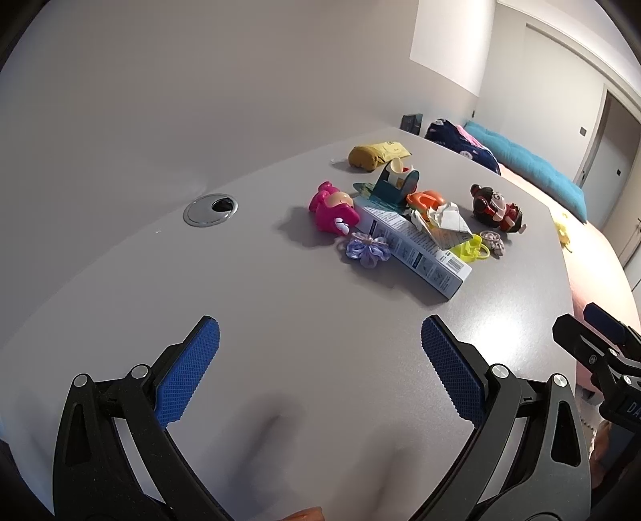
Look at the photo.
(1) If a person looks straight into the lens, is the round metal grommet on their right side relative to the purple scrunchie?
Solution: Yes
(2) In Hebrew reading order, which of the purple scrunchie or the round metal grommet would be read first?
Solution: The purple scrunchie
